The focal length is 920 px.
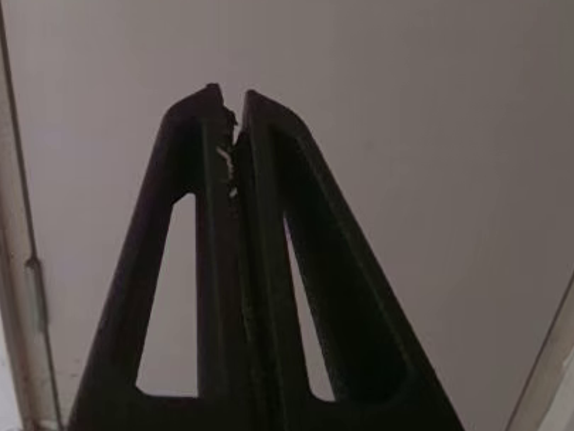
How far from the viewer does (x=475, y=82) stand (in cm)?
73.2

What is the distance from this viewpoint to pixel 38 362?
991mm

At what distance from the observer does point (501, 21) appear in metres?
0.696

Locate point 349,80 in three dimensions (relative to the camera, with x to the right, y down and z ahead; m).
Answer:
(0.046, -0.106, 0.731)

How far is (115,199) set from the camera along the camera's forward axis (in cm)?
82.1

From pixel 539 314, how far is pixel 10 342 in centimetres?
51.6

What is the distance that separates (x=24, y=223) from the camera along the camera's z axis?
848mm

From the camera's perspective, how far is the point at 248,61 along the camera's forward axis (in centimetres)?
72.0

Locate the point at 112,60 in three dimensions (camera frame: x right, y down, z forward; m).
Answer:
(-0.139, -0.123, 0.719)

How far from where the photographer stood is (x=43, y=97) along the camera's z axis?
74.7 cm

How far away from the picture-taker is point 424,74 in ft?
2.389

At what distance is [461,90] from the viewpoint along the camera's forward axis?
73.6cm

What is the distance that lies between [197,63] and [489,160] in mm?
253

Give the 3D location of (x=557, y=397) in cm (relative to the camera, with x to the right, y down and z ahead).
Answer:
(26.4, 18.1, 98.7)

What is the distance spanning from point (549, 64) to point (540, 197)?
13.5 cm
